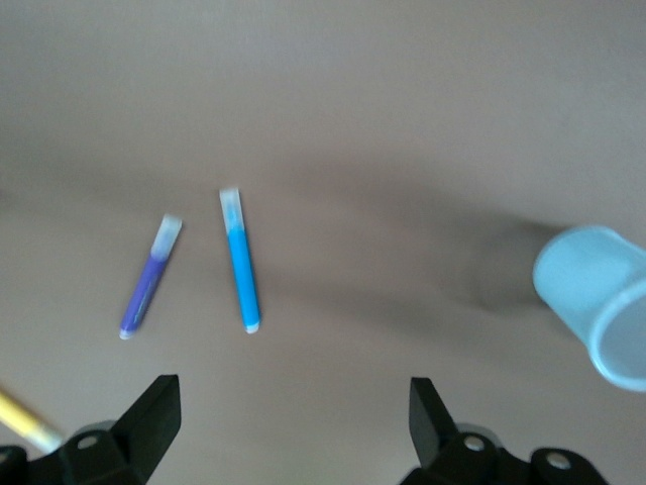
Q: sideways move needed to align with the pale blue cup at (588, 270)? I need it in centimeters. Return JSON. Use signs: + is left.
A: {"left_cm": -20.5}
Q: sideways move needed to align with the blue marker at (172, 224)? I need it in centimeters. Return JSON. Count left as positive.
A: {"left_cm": 11.8}
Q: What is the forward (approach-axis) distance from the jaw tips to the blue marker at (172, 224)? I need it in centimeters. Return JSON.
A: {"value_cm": 17.6}
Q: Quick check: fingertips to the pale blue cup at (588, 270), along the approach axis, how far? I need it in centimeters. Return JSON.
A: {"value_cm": 12.2}
